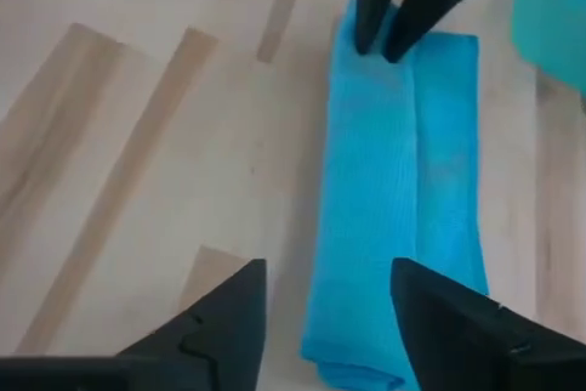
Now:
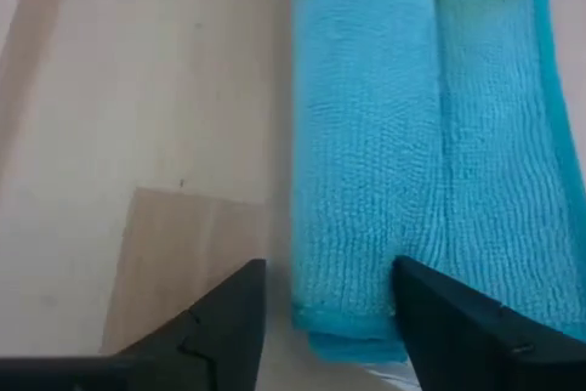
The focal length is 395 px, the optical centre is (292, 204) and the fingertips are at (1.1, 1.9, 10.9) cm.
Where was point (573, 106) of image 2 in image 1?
[486, 253]
